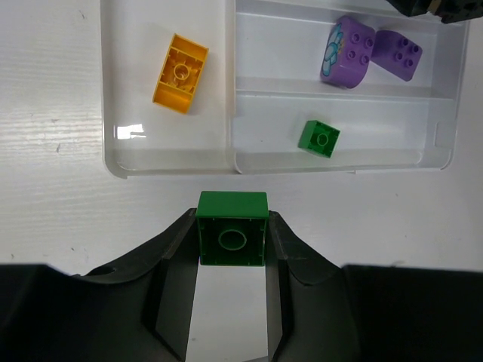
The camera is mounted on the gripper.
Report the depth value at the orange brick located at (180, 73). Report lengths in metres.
0.253 metres.

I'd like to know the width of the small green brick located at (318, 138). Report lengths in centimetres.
3.9 centimetres.

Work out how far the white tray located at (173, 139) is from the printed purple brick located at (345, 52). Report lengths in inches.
7.4 inches.

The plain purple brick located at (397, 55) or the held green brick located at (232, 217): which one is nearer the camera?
The held green brick.

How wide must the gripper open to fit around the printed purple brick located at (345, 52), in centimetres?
4.8 centimetres.

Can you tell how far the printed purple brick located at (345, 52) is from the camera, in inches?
11.2 inches.

